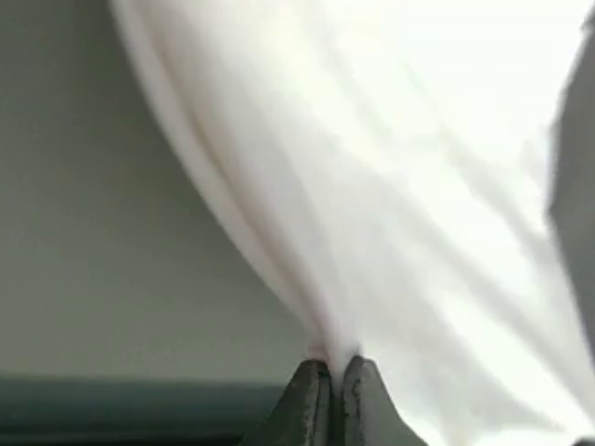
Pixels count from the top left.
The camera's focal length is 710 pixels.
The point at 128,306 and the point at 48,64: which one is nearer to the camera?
the point at 48,64

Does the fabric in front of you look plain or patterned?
Plain, with soft folds

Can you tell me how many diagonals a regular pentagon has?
A regular pentagon has five diagonals.

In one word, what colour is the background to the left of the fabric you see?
Grey

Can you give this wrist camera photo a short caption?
Gripper holding draped fabric

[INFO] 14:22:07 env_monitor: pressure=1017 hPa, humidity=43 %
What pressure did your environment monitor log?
1017 hPa

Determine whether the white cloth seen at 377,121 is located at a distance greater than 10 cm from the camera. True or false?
true

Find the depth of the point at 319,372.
13.3 cm

